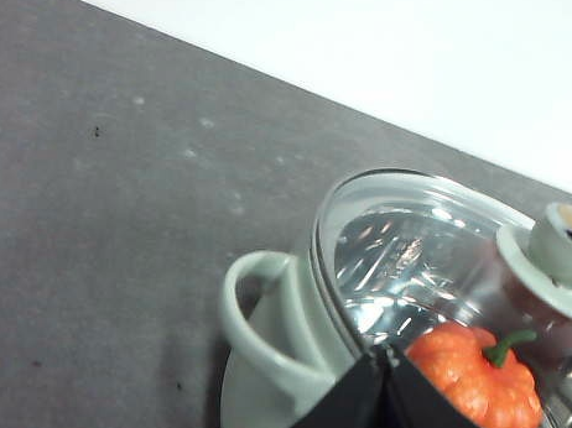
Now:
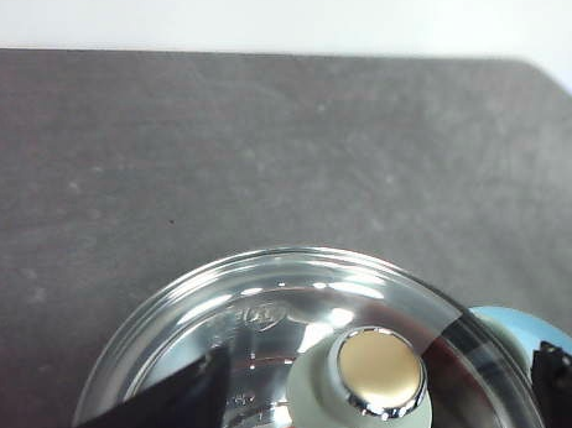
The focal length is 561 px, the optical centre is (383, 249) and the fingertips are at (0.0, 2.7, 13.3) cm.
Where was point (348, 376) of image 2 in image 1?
[566, 222]
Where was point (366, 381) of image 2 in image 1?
out of view
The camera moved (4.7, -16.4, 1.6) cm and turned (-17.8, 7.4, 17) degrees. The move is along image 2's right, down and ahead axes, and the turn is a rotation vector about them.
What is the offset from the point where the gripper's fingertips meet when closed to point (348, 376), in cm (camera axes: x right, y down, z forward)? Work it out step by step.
Same point in image 1: (566, 222)
Lens distortion: small
Without the rotation = (566, 222) rotated by (17.8, -7.4, -17) degrees = (457, -1)
Shift in y = -1 - 376 = -377 px
Pixels from centre = -1 - 249 = -250 px
Depth = (focal length * move down - pixels from centre * move ahead) / shift = (561 * (-16.4) - (-250) * 1.6) / (-377) = (-9200.4 - (-400)) / (-377) = -8800.4 / (-377) = 23.3 cm
Right of the camera = (x - centre x) * depth / focal length = (348 - 383) * 23.3 / 561 = -1.5 cm
Down from the camera = (y - centre y) * depth / focal length = (376 - 249) * 23.3 / 561 = 5.3 cm
Offset = (right, down, depth) - fingertips = (-1.5, 5.3, 23.3) - (0.0, 2.7, 13.3) = (-1.5, 2.6, 10.0) cm
Would the fingertips close on that exact spot? no
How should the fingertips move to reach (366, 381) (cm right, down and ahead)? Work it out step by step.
Same point in image 1: out of view, so can't triangulate
Estimated depth ≈ 23.4 cm
Right of the camera = (x - centre x) * depth / focal length = (366 - 383) * 23.4 / 561 = -0.7 cm
Down from the camera = (y - centre y) * depth / focal length = (381 - 249) * 23.4 / 561 = 5.5 cm
Offset = (right, down, depth) - fingertips = (-0.7, 5.5, 23.4) - (0.0, 2.7, 13.3) = (-0.7, 2.8, 10.1) cm
Would the fingertips close on that exact spot? no
